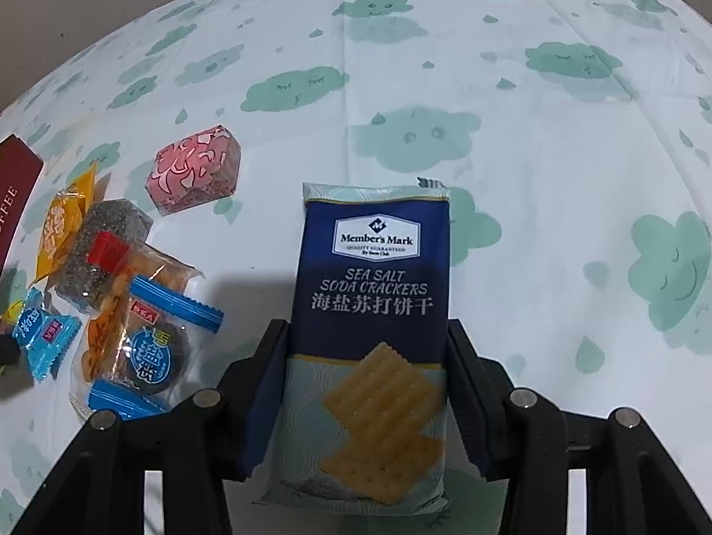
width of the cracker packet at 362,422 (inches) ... 1.8
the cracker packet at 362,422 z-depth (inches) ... 3.5
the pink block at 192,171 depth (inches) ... 6.5
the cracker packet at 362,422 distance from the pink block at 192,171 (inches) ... 5.5
